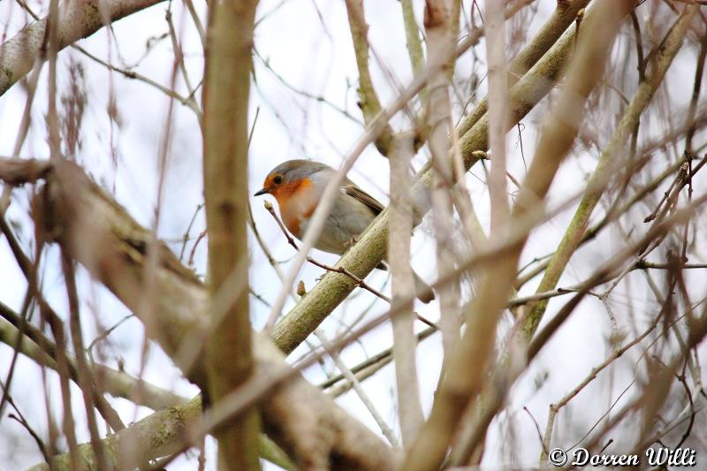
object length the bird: 130 mm
